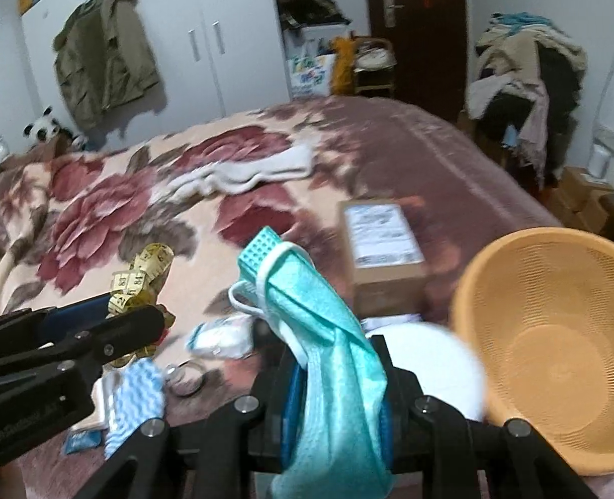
Between point (x=267, y=51) and the teal face mask @ (x=332, y=385), which is at greater depth?
Answer: The farther one is point (x=267, y=51).
Work out how far the orange basket @ (x=574, y=349) is from the camera's viewpoint. [metres]
Answer: Estimated at 0.25 m.
Which is closer: point (x=208, y=34), point (x=445, y=54)?
Answer: Point (x=208, y=34) sits closer.
How much distance separates the camera from point (x=338, y=172)? [metres]
Answer: The camera is 0.64 m from point (x=338, y=172).
